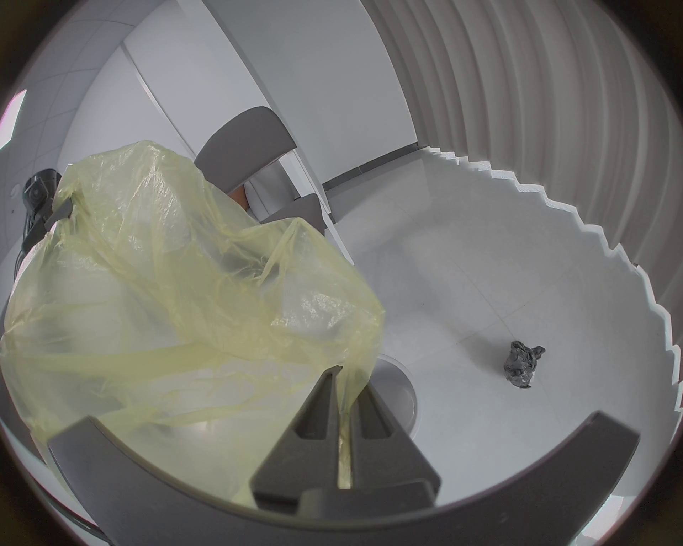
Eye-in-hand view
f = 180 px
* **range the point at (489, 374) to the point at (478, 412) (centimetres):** 11.6
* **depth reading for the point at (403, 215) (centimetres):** 105.2
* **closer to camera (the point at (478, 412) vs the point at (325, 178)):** point at (478, 412)
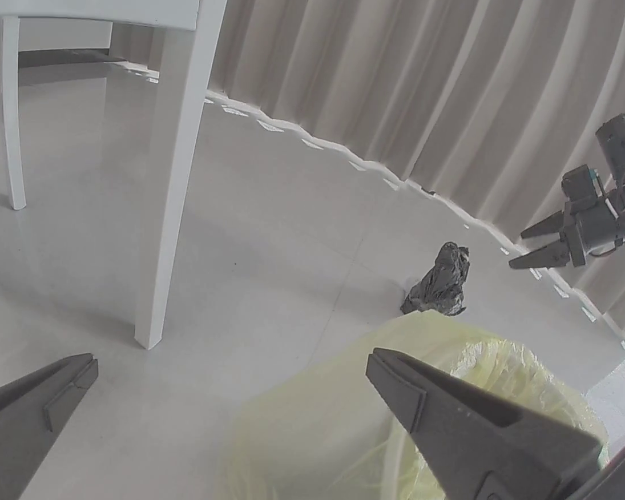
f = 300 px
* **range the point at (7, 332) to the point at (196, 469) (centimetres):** 28.4
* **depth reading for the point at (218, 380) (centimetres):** 35.5
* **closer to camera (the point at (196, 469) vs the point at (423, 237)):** point at (196, 469)
